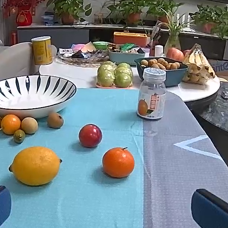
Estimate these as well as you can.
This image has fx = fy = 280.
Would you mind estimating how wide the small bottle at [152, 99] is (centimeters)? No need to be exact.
Close to 5 centimeters.
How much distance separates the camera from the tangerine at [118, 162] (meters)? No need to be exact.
Maybe 0.33 meters.
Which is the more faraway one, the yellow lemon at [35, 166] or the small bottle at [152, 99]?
The small bottle sits farther back.
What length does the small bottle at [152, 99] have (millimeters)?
Maybe 92 millimeters.
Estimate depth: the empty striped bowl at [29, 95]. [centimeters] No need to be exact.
Approximately 56 centimeters.
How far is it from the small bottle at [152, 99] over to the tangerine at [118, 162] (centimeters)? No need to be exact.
They're about 18 centimeters apart.
